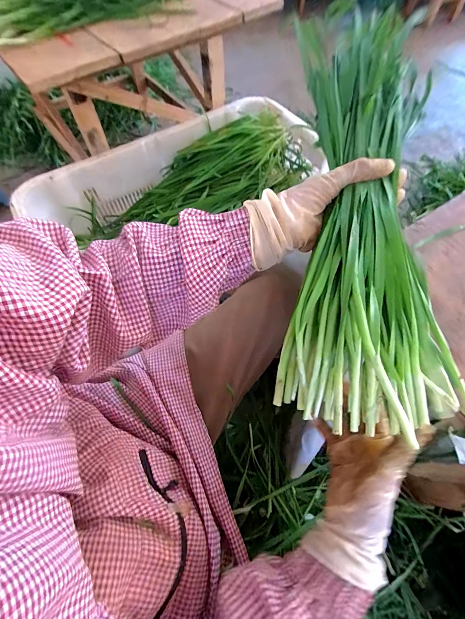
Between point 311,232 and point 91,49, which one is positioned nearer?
point 311,232

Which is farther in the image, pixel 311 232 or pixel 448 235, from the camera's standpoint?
pixel 448 235

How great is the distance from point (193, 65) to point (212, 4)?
4.362 ft

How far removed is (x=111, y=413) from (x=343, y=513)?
0.28m

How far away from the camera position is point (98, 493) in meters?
0.25

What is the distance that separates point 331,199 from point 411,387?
0.19 metres

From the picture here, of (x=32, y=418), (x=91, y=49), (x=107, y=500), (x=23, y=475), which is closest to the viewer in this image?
(x=23, y=475)

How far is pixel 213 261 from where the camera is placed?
264mm

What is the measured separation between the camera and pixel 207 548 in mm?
285

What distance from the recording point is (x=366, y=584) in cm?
20.5

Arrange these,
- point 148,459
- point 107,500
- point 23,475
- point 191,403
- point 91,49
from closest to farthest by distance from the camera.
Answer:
point 23,475, point 107,500, point 148,459, point 191,403, point 91,49

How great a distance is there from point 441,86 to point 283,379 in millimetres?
1799

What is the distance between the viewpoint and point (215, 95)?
0.94 m

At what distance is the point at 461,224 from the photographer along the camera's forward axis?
394 mm

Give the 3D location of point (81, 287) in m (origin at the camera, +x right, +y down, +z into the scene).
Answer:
(-0.112, -0.016, 0.203)

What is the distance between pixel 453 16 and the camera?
1.53m

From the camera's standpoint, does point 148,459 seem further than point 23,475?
Yes

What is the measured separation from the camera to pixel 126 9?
69.5 cm

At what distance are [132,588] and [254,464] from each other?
0.984 feet

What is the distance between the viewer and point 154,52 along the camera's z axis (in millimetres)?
614

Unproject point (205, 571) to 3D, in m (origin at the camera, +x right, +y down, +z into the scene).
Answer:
(-0.028, 0.276, 0.277)

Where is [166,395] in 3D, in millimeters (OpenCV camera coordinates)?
(-91, 118, 369)

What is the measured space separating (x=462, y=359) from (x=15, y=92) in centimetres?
206.1
